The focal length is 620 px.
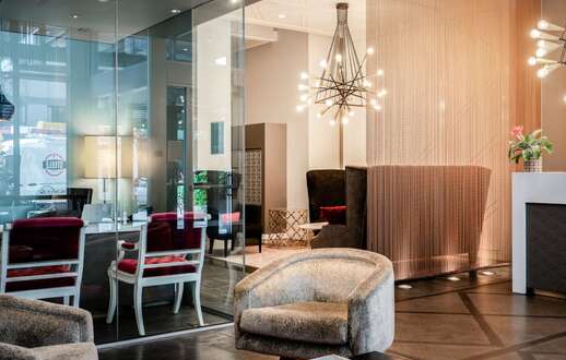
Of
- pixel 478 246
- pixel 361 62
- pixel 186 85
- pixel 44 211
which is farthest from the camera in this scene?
pixel 361 62

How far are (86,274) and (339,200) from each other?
631 centimetres

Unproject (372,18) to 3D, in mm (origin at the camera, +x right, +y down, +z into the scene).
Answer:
(908, -1653, 6292)

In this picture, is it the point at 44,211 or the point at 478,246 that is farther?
the point at 478,246

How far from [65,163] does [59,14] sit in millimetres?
979

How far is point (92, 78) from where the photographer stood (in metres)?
4.21

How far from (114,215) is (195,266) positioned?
77 centimetres

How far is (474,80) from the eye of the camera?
23.3 feet

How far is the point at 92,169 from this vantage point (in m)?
4.18

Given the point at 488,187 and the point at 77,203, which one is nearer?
the point at 77,203

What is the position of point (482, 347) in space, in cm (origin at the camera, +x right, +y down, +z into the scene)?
(136, 114, 420)

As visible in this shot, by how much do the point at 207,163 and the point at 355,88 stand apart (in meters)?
4.41

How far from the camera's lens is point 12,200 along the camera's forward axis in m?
3.90

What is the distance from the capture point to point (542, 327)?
4719 millimetres

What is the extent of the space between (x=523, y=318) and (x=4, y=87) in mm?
4222

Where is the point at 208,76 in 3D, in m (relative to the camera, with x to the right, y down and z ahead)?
(-0.58, -0.80, 4.84)

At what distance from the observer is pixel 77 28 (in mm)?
4174

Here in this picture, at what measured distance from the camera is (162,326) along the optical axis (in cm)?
458

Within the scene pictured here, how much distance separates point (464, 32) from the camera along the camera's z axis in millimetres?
7009

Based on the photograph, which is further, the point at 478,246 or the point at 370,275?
the point at 478,246

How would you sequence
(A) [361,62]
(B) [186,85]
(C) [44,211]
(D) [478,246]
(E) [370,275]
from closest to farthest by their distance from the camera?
1. (E) [370,275]
2. (C) [44,211]
3. (B) [186,85]
4. (D) [478,246]
5. (A) [361,62]

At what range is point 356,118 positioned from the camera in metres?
10.7

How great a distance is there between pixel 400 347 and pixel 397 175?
2472mm
